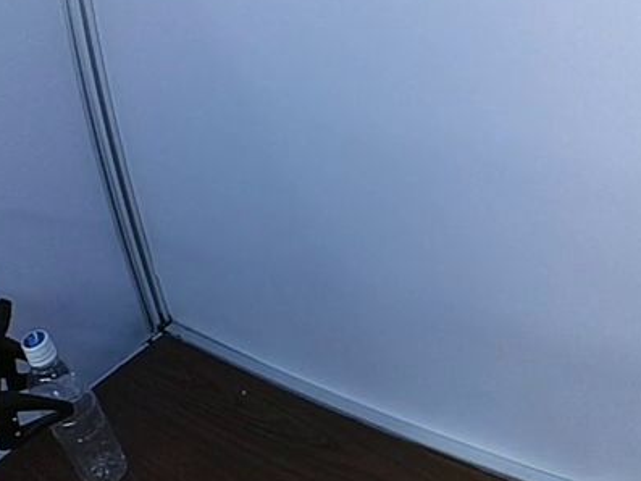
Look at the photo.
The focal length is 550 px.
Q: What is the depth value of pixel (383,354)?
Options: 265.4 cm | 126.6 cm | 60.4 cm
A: 60.4 cm
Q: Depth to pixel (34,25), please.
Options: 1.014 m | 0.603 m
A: 0.603 m
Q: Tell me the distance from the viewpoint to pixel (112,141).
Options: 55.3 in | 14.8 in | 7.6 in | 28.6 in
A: 28.6 in
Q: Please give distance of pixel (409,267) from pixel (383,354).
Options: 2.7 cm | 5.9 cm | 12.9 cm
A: 12.9 cm
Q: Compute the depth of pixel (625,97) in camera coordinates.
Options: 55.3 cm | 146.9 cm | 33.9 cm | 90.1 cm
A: 33.9 cm
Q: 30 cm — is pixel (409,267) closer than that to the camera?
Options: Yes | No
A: No
